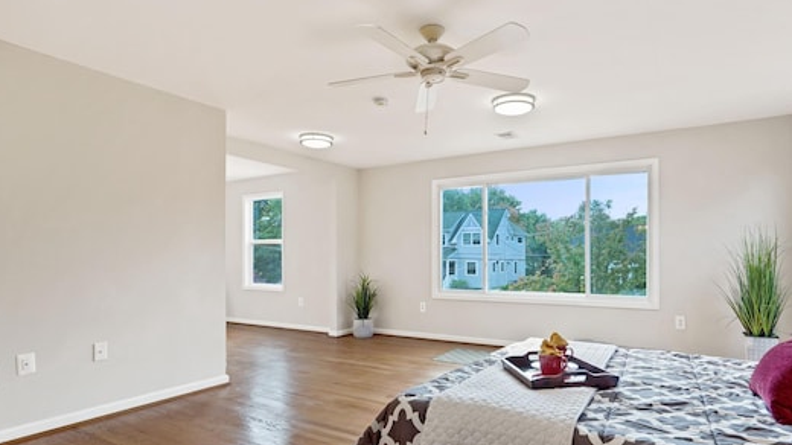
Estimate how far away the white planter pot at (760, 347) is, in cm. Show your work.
Opposite edges: (744, 341), (779, 341)
Physical size ≈ 28.9 cm
Size in pixels = 779 − 744 = 35 px
Focal length ≈ 460 px
Distance = focal length × physical size ÷ size in pixels = 460 × 28.9 ÷ 35 = 379.8 cm
